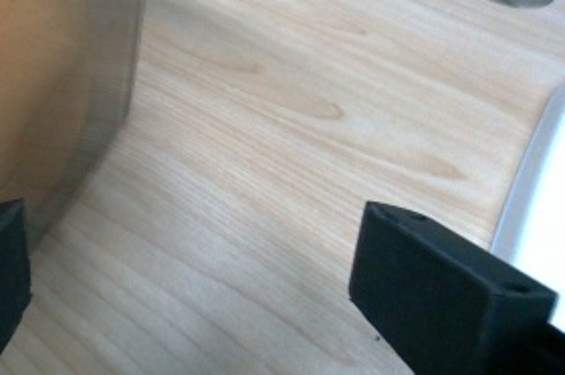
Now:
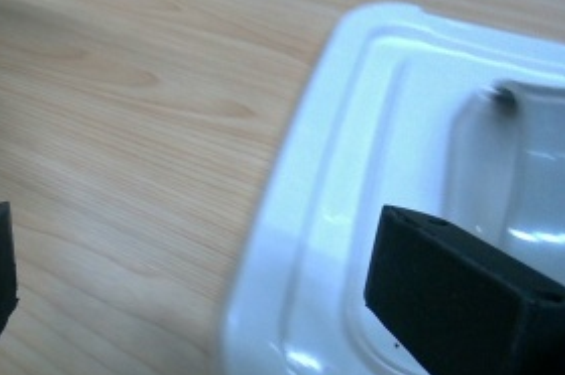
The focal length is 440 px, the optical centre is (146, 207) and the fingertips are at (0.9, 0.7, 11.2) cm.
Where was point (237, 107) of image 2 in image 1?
[443, 165]
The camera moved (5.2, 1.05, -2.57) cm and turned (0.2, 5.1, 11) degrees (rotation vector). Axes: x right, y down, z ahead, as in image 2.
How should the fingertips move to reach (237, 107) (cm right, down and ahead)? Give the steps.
Match in image 1: (443, 165)
Lens distortion: small
Corrected for the turn = (443, 165) rotated by (-0.2, -5.1, -11) degrees = (377, 119)
Parallax in x = 377 - 237 = 140 px
Pixels from centre = 377 - 146 = 231 px
Depth = (focal length × move right - pixels from centre × move ahead) / parallax = (440 × 5.2 - 231 × (-2.57)) / 140 = (2288 - (-593.67)) / 140 = 2881.67 / 140 = 20.6 cm
Right of the camera = (x - centre x) × depth / focal length = (237 - 146) × 20.6 / 440 = 4.3 cm
Down from the camera = (y - centre y) × depth / focal length = (107 - 207) × 20.6 / 440 = -4.7 cm
Offset = (right, down, depth) - fingertips = (4.3, -4.7, 20.6) - (0.9, 0.7, 11.2) = (3.4, -5.4, 9.4) cm
Between the fingers? no
